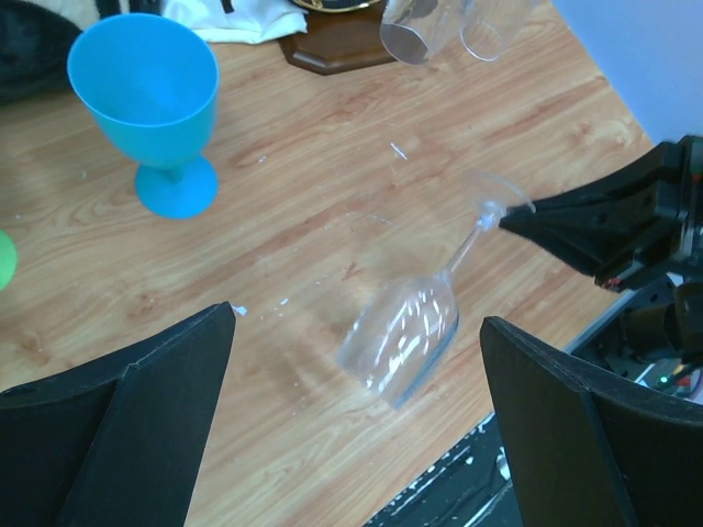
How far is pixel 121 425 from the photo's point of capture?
3.18 inches

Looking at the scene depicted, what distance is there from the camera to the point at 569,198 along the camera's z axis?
303mm

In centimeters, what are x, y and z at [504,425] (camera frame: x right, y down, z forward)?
(4.3, 4.6, 12.4)

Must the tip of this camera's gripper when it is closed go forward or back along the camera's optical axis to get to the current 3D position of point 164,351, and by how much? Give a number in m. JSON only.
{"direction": "back", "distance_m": 0.049}

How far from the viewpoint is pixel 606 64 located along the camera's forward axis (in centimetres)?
68.0

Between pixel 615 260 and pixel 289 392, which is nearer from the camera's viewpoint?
pixel 615 260

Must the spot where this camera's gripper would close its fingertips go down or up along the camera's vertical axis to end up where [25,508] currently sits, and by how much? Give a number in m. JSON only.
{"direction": "down", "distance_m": 0.017}

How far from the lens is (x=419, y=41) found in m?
0.390

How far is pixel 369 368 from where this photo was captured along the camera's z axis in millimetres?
306

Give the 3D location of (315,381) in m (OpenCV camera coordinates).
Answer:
(-0.040, 0.108, 0.405)

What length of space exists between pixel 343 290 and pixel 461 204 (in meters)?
0.179

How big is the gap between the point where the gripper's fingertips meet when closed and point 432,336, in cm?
16.7

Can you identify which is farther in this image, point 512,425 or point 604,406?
point 512,425

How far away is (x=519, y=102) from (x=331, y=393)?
447mm

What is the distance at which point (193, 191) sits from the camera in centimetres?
41.5

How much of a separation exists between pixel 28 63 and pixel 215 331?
0.323 metres

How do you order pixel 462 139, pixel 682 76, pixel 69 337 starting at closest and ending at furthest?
1. pixel 69 337
2. pixel 462 139
3. pixel 682 76

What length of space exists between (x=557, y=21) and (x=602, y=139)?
0.198m

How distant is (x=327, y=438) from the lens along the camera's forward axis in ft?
1.295

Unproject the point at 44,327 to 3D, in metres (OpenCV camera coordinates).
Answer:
(-0.262, 0.050, 0.354)

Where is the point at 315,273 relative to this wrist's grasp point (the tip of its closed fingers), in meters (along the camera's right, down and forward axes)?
(-0.042, -0.012, 0.282)

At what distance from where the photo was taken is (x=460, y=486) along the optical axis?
1.367ft

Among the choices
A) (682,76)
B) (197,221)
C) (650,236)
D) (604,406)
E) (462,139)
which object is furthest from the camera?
(682,76)

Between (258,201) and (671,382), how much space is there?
0.527 metres

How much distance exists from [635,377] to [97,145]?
2.068 feet

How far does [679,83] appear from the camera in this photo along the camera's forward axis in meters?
0.617
